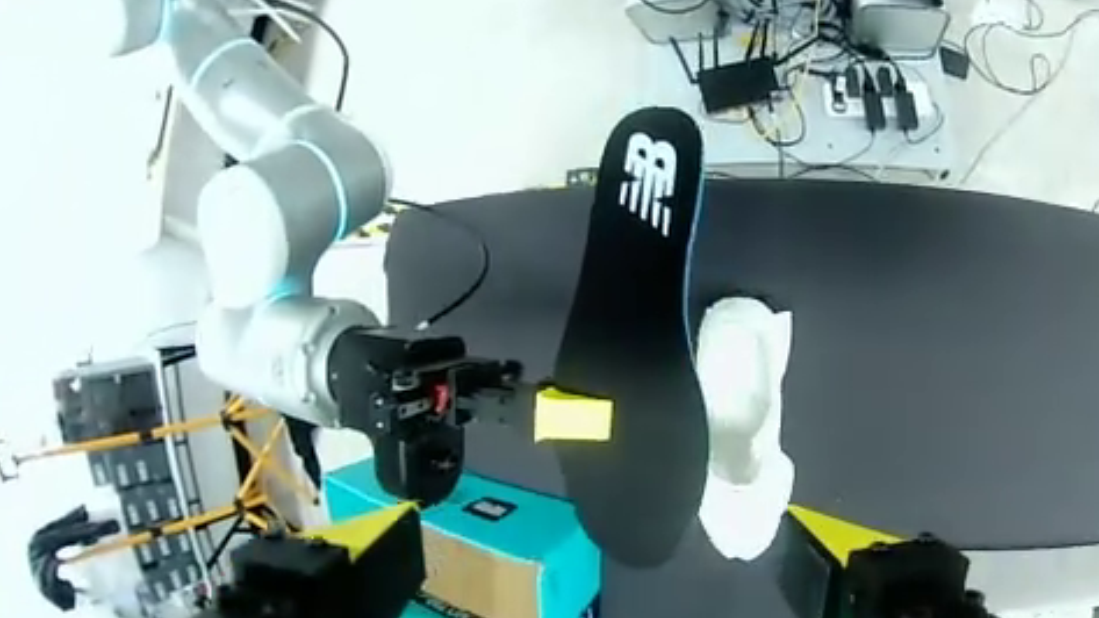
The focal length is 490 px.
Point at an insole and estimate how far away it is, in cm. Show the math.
Pixel: (637, 482)
Endpoints: (562, 339), (688, 337)
Span in the image = √((688 − 562)² + (339 − 337)²) = 126 px
Actual span ≈ 6.9 cm
Depth = focal length × actual span / span in the image = 490 × 6.9 / 126 = 26.8 cm
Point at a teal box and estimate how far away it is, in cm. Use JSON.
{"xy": [507, 551], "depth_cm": 49.5}
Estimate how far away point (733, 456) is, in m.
0.428
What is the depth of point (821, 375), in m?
0.487
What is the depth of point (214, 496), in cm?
227.2
